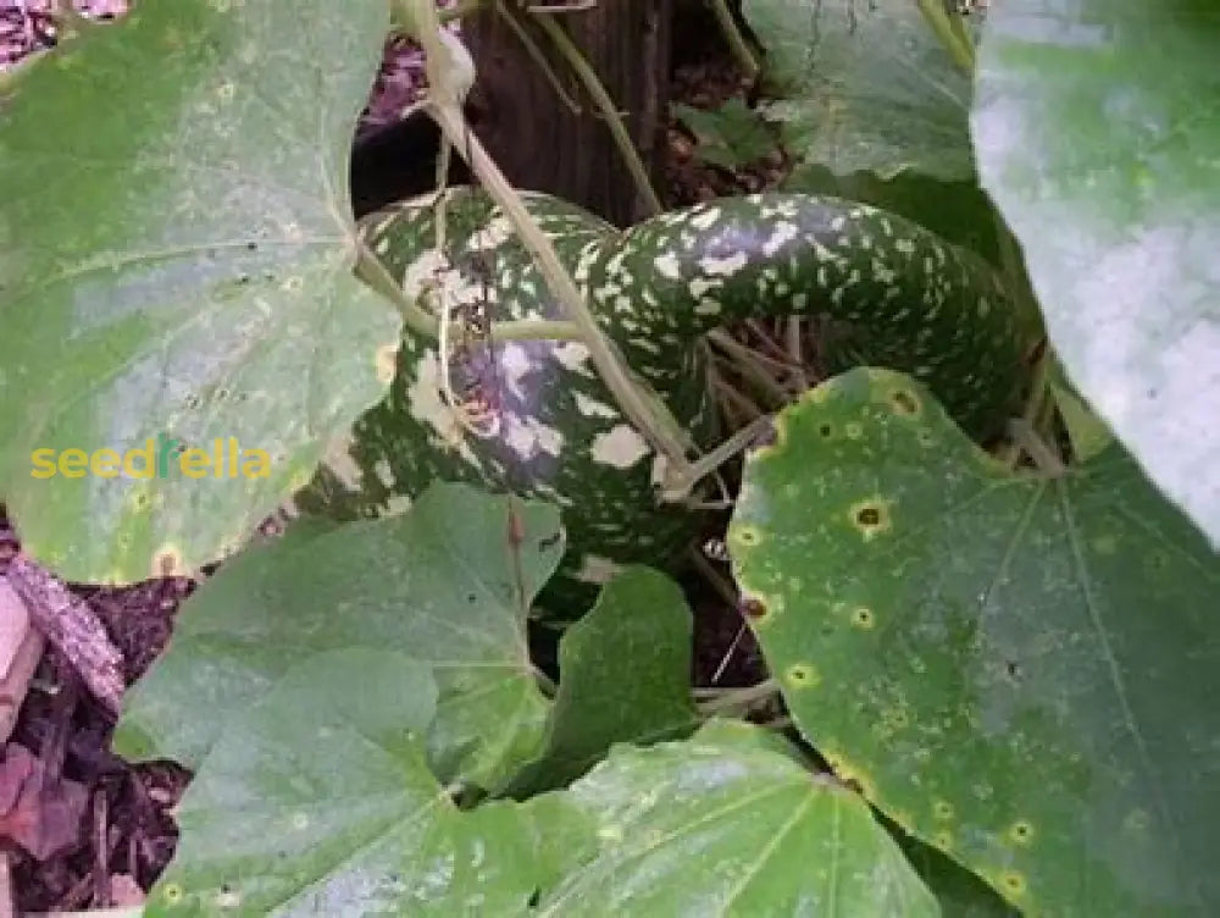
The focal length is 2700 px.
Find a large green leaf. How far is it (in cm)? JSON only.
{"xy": [367, 604], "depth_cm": 111.7}
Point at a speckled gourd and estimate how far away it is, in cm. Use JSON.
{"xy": [656, 339], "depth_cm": 110.5}
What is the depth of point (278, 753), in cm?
102.6
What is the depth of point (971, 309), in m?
1.112
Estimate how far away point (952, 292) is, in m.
1.097
